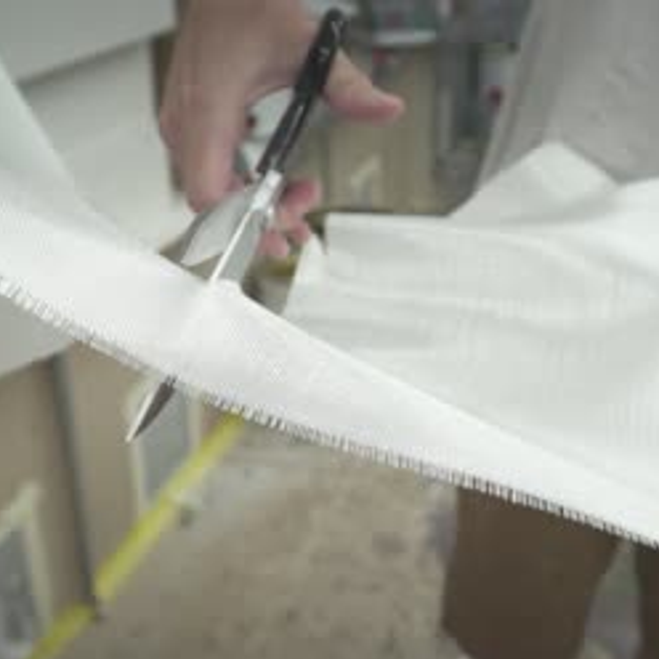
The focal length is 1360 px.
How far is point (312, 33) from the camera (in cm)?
73.6
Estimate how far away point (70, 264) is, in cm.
54.0
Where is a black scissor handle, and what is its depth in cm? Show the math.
Pixel: (304, 91)
Edges: (261, 176), (341, 11)
Apparent span = √((341 − 261)² + (176 − 11)²) = 183 px
Real span ≈ 9.6 cm
Depth = focal length × real span / apparent span = 1360 × 9.6 / 183 = 71.3 cm
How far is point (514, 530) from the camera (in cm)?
91.9
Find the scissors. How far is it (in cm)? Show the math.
Pixel: (253, 195)
Edges: (131, 439), (344, 14)
Apparent span = √((344 − 131)² + (439 − 14)²) = 475 px
Real span ≈ 23.4 cm
Depth = focal length × real span / apparent span = 1360 × 23.4 / 475 = 67.0 cm
